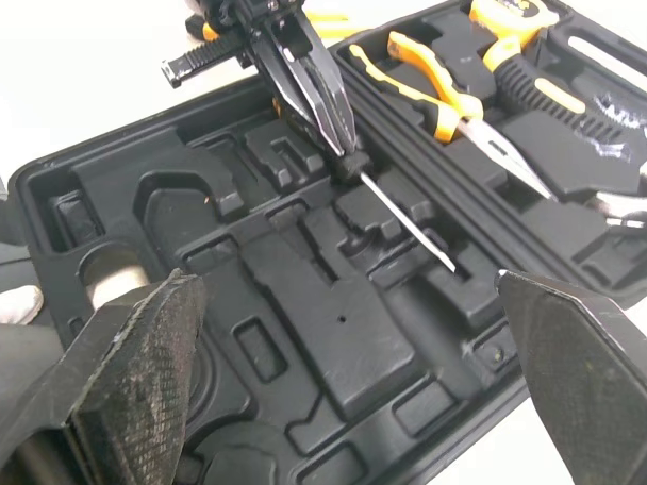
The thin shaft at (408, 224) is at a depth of 211 mm.
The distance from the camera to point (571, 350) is 71 mm.
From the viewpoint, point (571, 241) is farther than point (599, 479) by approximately 137 mm.
